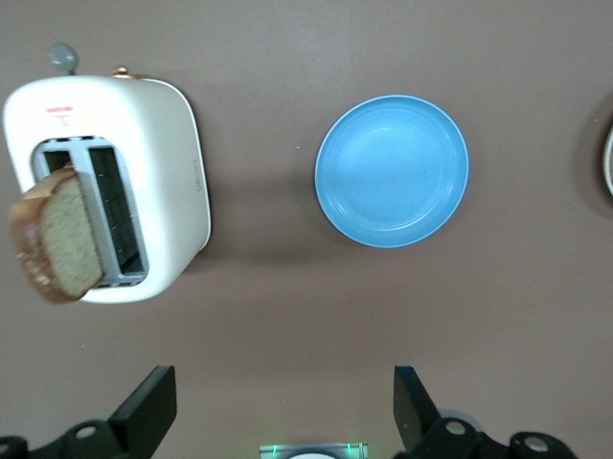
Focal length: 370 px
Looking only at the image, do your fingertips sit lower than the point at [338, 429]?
No.
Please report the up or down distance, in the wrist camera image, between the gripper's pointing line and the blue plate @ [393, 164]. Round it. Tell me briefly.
12 centimeters up in the wrist view.
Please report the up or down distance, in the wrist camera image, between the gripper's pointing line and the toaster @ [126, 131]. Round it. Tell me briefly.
14 centimeters up in the wrist view.
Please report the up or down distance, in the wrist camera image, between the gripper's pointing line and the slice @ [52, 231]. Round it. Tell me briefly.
5 centimeters up in the wrist view.
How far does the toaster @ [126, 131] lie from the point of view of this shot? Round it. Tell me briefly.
Approximately 33 centimeters.
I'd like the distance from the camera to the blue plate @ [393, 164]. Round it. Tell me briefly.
Estimated at 49 centimeters.
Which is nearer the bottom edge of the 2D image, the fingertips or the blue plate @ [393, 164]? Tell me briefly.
The fingertips are nearer the bottom of the 2D image than the blue plate @ [393, 164].
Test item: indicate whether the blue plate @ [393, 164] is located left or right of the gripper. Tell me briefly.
My answer: right.
